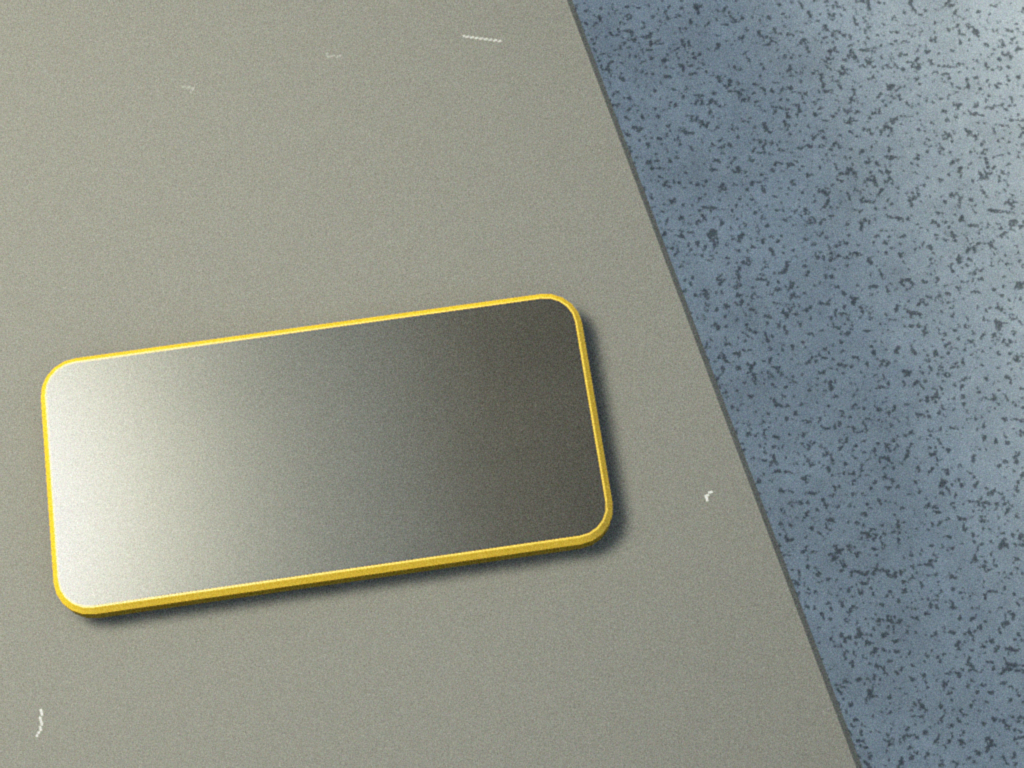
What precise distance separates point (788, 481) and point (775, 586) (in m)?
0.645

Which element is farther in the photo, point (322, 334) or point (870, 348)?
point (870, 348)

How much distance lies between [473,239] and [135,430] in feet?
0.364

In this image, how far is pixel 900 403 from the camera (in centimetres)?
117.4

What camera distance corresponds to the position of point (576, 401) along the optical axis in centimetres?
52.9

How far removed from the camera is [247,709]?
0.510 meters

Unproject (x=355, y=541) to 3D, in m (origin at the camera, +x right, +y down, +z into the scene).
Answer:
(-0.042, 0.043, 0.517)

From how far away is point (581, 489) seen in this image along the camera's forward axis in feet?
1.710

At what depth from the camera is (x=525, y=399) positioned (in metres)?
0.530

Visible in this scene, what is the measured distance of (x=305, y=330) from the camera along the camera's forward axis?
53.7cm

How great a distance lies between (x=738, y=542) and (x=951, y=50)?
80.8 centimetres

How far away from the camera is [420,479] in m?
0.522

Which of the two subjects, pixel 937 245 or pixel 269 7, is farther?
pixel 937 245

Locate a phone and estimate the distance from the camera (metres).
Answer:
[322, 455], 0.525 metres

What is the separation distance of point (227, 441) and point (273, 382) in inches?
0.82

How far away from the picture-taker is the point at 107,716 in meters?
0.510

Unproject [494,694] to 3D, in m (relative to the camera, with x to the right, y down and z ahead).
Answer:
(-0.005, 0.083, 0.511)

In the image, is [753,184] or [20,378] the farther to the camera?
[753,184]
